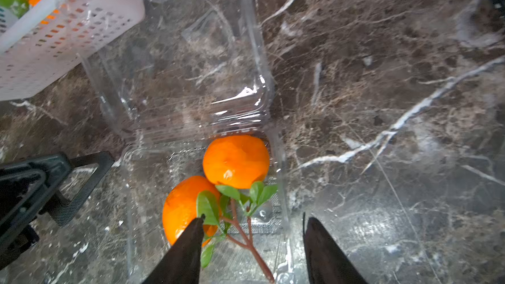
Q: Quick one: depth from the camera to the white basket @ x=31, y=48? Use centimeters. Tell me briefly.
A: Around 22.1 centimeters.
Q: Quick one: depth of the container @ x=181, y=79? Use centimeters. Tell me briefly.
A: Around 25.3 centimeters.
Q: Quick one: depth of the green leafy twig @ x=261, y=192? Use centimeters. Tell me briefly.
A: Around 17.0 centimeters.
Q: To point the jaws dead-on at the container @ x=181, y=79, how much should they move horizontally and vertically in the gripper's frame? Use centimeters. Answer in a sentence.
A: Move 9.5 centimeters left and 1.6 centimeters up to align with the container @ x=181, y=79.
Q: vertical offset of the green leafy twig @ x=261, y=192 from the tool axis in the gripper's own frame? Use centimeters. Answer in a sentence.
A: In gripper coordinates, the vertical correction needed to align with the green leafy twig @ x=261, y=192 is 4.3 centimeters down.
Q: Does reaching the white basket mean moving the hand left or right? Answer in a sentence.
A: It's left for the white basket.
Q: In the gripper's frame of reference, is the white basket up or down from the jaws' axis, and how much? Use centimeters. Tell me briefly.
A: Should be 5.5 centimeters up.
